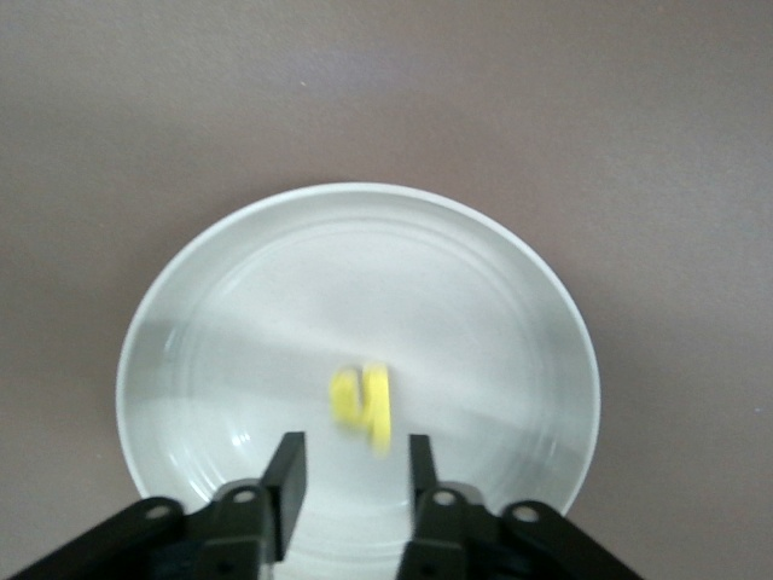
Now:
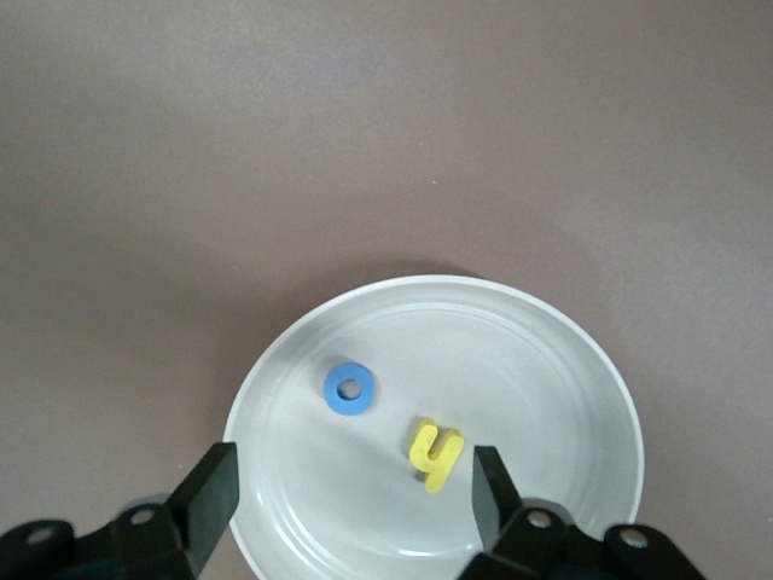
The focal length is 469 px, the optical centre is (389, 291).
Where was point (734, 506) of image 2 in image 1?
[715, 401]
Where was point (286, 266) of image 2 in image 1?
[157, 213]
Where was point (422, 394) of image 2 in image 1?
[339, 333]
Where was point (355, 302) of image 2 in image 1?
[231, 238]
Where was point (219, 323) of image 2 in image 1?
[99, 291]
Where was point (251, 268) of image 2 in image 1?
[119, 223]
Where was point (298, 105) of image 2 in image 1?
[124, 16]
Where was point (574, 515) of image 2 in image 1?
[535, 440]
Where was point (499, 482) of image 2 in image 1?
on the gripper
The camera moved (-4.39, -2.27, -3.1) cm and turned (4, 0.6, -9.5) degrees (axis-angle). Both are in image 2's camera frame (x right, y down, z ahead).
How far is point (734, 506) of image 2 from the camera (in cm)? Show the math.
Same point in image 1: (715, 401)
Lens distortion: small
Corrected for the turn = (715, 401) rotated by (-4, -0.6, 9.5) degrees = (690, 488)
Parallax in x = 690 - 734 = -44 px
Pixels from centre = 690 - 389 = 301 px
Depth = (focal length × move right - pixels from centre × move ahead) / parallax = (469 × (-4.39) - 301 × (-3.1)) / (-44) = (-2058.91 - (-933.1)) / (-44) = -1125.81 / (-44) = 25.6 cm
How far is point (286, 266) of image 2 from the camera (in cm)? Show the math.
Same point in image 1: (157, 213)
Lens distortion: small
Corrected for the turn = (157, 213) rotated by (-4, -0.6, 9.5) degrees = (167, 209)
Parallax in x = 167 - 286 = -119 px
Pixels from centre = 167 - 389 = -222 px
Depth = (focal length × move right - pixels from centre × move ahead) / parallax = (469 × (-4.39) - (-222) × (-3.1)) / (-119) = (-2058.91 - 688.2) / (-119) = -2747.11 / (-119) = 23.1 cm
